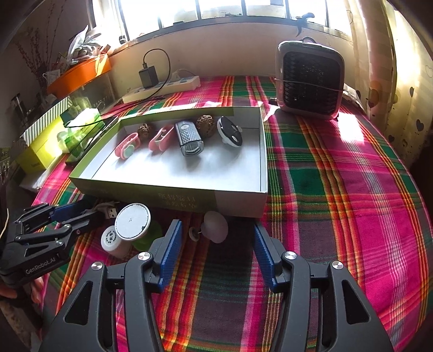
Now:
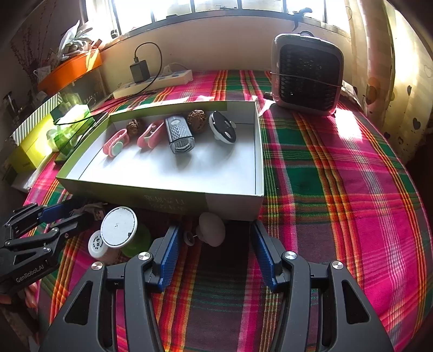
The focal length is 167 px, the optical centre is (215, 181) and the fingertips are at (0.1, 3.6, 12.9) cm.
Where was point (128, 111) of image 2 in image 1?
[138, 115]
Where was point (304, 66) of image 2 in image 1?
[307, 72]
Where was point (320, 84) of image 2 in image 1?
[322, 89]
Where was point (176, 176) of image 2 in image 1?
[186, 177]
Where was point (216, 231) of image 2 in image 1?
[219, 229]
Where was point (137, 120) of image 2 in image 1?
[147, 125]
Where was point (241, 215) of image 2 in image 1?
[248, 210]
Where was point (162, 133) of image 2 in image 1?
[172, 137]
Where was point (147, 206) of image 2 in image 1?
[159, 203]
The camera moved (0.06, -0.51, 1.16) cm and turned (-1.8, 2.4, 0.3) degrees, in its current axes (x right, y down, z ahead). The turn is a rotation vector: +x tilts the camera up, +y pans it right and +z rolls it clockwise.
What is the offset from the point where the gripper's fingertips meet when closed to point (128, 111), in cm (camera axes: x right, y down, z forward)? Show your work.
In image 1: (138, 115)
Lens distortion: too large to triangulate
Depth by eye ≈ 22.3 cm
Right of the camera ≈ -13.9 cm
Down from the camera ≈ -11.2 cm
Offset = (right, down, depth) - fingertips = (-13.9, -11.2, 22.3) - (0.1, 3.6, 12.9) = (-14.0, -14.8, 9.4) cm
Between the fingers? no
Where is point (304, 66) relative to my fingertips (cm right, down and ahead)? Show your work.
In image 1: (307, 72)
Lens distortion: too large to triangulate
Depth by eye ≈ 17.2 cm
Right of the camera ≈ 12.9 cm
Down from the camera ≈ -16.6 cm
Offset = (right, down, depth) - fingertips = (12.9, -16.6, 17.2) - (0.1, 3.6, 12.9) = (12.8, -20.2, 4.3) cm
Between the fingers? no
